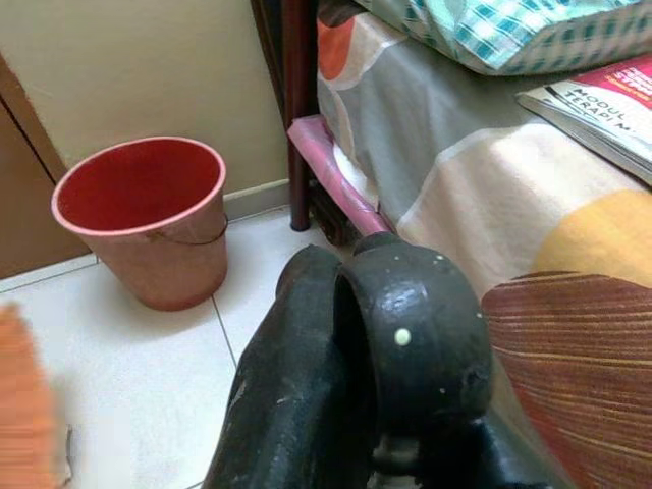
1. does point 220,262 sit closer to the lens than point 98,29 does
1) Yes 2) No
2
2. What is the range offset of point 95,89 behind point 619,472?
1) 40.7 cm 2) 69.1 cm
1
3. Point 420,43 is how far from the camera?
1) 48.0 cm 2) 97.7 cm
1
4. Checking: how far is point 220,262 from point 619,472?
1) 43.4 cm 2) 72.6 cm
2
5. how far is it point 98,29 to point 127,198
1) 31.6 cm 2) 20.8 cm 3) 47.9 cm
1
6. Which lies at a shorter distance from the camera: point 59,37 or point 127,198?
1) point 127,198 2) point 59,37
2
